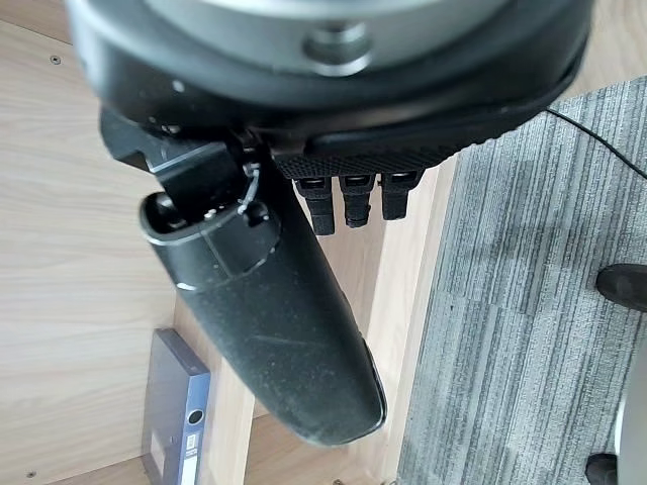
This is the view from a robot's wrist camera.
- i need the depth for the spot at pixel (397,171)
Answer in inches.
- 3.2 inches
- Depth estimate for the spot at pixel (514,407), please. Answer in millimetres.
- 603 millimetres
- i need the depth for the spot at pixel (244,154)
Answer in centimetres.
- 6.0 centimetres
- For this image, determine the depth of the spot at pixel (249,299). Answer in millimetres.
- 62 millimetres
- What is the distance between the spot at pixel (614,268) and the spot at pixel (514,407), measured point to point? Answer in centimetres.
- 31.4 centimetres
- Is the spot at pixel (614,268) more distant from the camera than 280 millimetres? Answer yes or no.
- Yes
